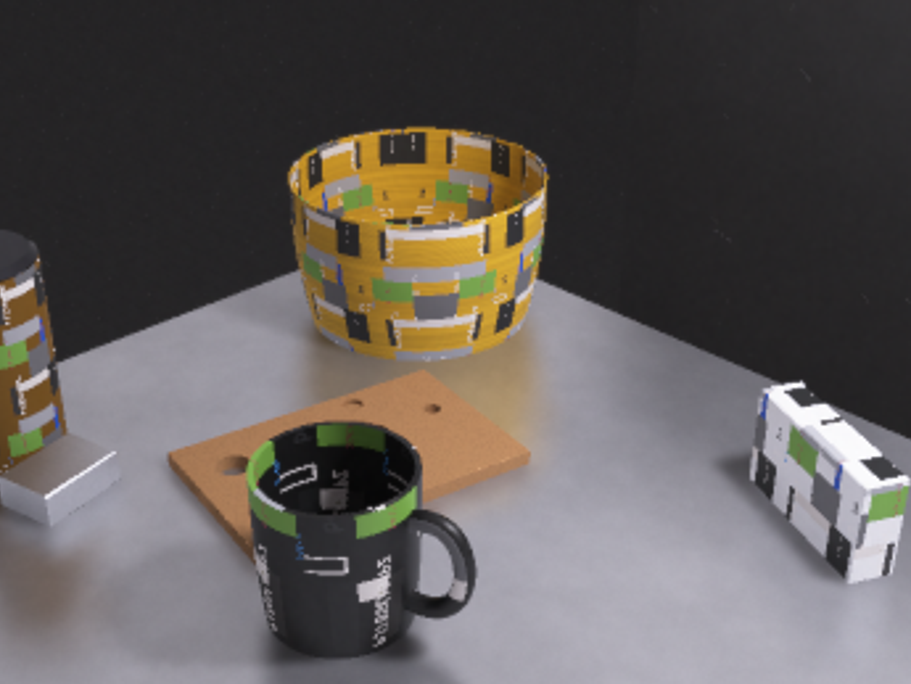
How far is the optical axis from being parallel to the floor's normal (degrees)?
61
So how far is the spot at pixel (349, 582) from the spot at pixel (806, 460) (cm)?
24.1
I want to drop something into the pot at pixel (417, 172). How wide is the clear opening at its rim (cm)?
16.0
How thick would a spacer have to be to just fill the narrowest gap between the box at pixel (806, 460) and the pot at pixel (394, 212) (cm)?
18.9
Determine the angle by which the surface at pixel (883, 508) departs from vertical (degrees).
0
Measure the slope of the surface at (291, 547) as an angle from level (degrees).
89
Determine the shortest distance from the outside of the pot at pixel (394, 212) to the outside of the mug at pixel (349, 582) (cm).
19.0
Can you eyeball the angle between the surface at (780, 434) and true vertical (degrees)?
0
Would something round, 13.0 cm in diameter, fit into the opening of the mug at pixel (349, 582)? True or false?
false
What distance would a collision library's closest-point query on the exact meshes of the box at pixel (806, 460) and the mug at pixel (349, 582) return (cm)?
18.6
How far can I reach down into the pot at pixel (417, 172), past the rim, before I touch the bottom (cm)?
9.0
